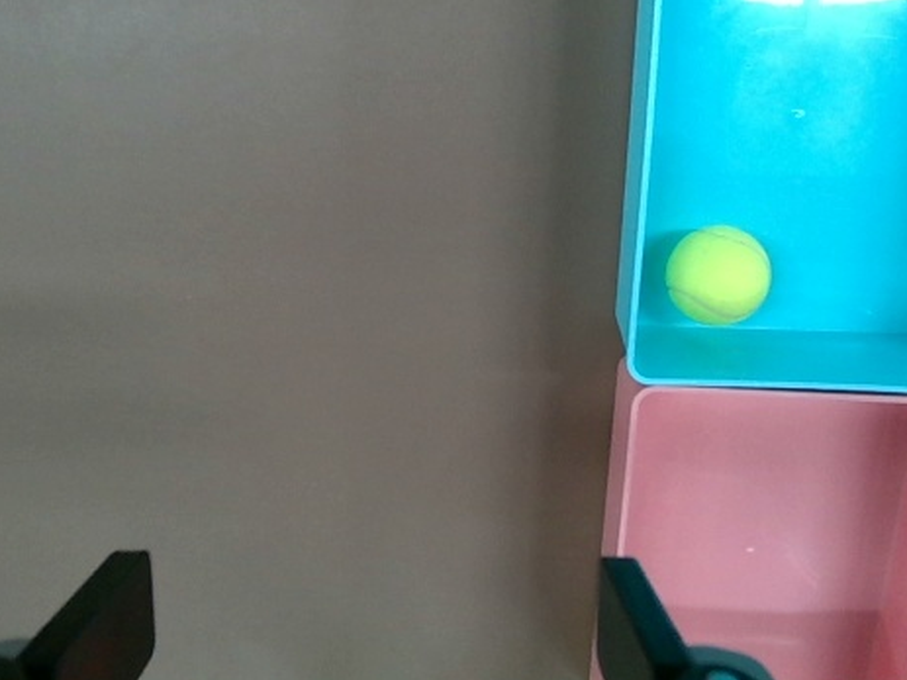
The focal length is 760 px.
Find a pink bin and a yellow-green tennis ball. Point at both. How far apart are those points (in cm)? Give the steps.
Pink bin: pixel (821, 534), depth ≈ 57.6 cm
Yellow-green tennis ball: pixel (721, 265), depth ≈ 48.0 cm
Difference across the image ≈ 23.1 cm
Depth difference = 57.6 - 48.0 = 9.6 cm
Total distance = √(difference across the image² + depth difference²) = √(23.1² + 9.6²) = 25.0 cm
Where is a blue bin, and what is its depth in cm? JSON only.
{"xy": [843, 97], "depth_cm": 50.8}
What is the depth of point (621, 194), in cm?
53.1
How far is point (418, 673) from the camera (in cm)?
63.2
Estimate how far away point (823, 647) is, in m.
0.598
